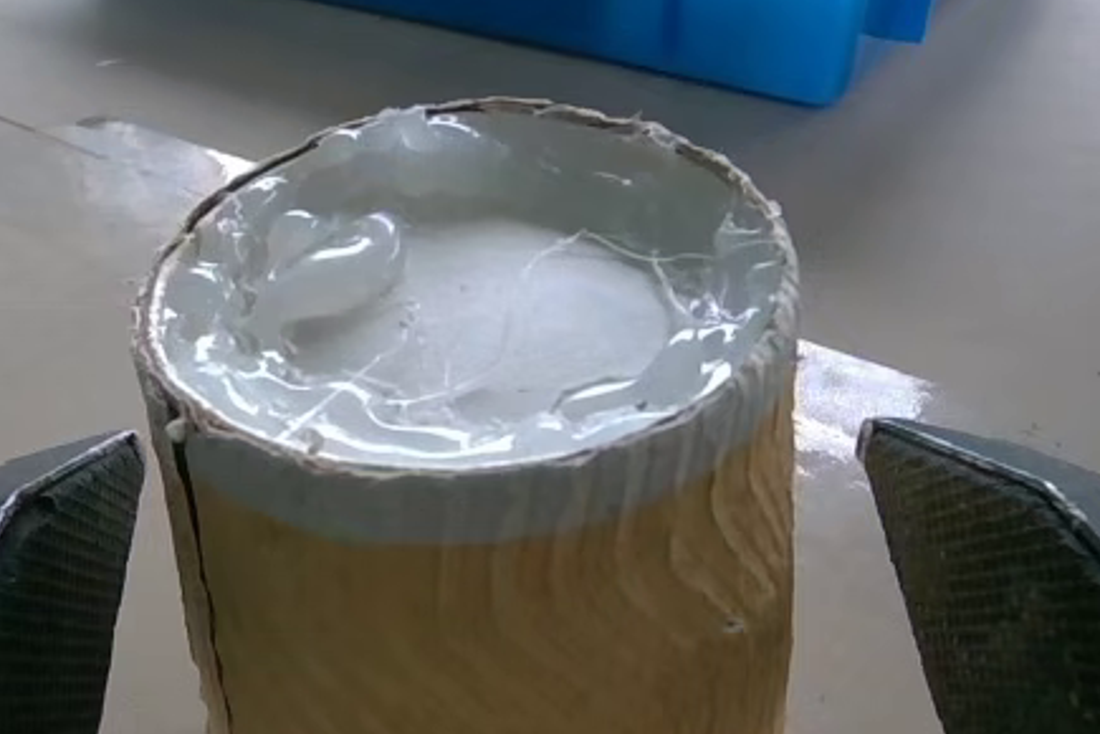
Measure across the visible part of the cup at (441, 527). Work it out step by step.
True size ≈ 5.0 cm
Edge pixels: (173, 527), (792, 527)
Apparent size = 792 - 173 = 619 px
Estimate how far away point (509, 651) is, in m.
0.07
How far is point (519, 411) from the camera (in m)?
0.07
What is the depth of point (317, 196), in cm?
9.6
